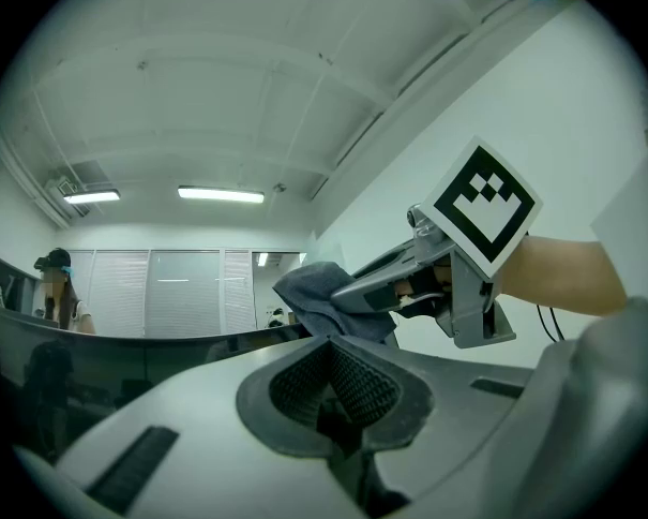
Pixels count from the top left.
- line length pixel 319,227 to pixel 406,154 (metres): 2.18
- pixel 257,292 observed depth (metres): 5.40
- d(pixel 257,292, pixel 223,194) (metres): 4.17
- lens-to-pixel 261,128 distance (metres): 1.84
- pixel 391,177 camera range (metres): 1.55
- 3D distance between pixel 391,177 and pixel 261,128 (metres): 1.92
